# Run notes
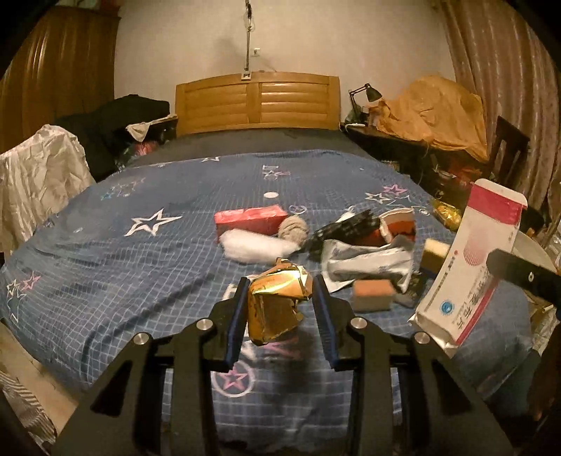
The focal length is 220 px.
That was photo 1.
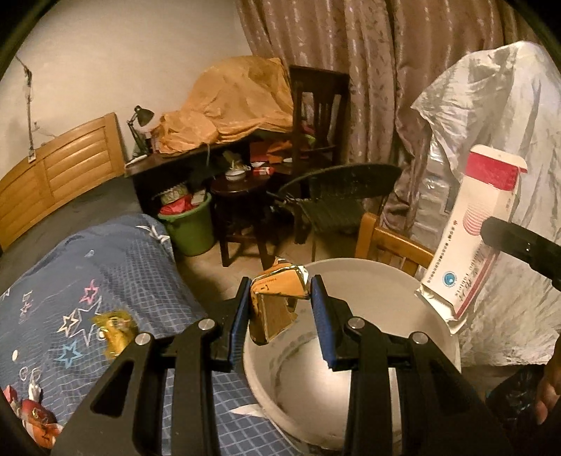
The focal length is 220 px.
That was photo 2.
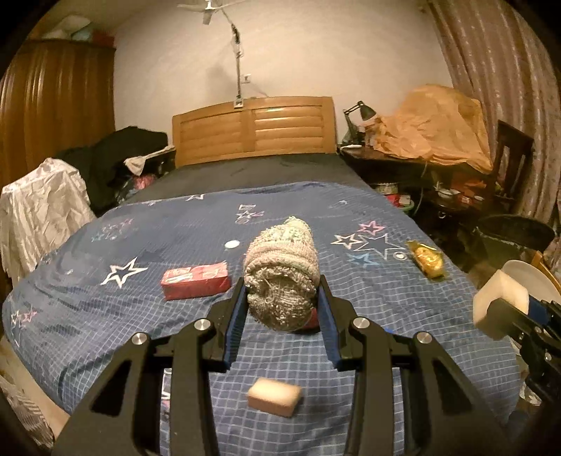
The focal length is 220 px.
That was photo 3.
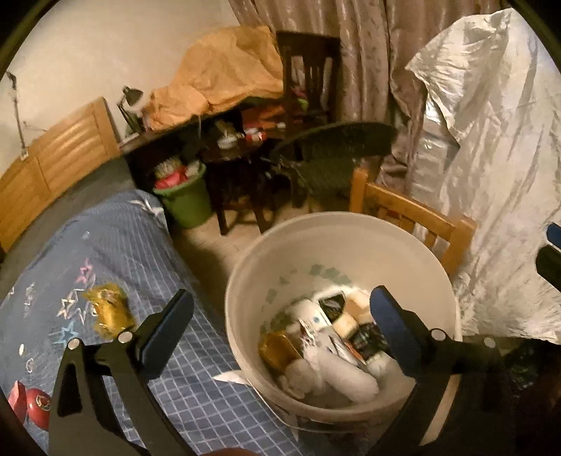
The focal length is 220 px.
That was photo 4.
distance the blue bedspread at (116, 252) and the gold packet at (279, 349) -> 35.9 centimeters
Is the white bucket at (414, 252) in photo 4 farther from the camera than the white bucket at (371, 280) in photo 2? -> no
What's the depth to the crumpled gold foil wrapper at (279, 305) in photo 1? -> 10.8 centimeters
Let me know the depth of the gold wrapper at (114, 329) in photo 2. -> 19.4 centimeters
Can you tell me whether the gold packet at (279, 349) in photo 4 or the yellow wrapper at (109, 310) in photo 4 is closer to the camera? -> the yellow wrapper
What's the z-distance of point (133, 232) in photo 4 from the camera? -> 39.2 centimeters
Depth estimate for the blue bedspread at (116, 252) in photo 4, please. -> 33.5 centimeters
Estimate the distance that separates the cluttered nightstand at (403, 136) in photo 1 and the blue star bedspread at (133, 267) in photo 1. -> 166.0 centimeters
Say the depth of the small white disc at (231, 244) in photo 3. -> 54.8 centimeters
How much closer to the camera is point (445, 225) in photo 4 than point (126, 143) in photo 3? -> 116.7 centimeters
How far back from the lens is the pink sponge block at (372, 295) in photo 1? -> 22.9 centimeters
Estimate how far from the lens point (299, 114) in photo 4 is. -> 100.8 centimeters
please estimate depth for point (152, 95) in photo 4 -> 111.4 centimeters
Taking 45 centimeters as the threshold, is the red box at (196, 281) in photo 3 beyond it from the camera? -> no
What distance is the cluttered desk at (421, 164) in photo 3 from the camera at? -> 109.8 centimeters
